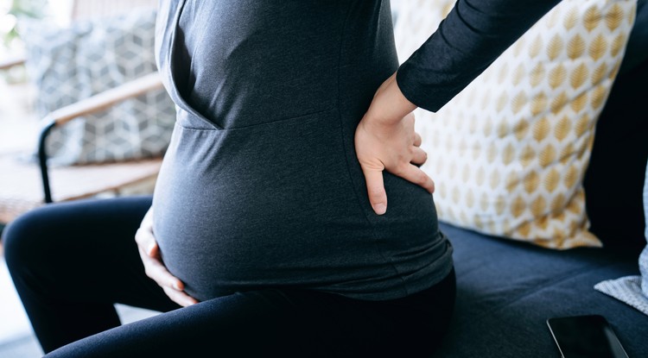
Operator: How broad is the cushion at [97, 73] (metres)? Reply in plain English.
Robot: The physical width of the cushion at [97, 73] comes out to 0.420 metres.
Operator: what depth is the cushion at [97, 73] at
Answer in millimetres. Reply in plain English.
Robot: In camera coordinates, the cushion at [97, 73] has a depth of 1791 millimetres.
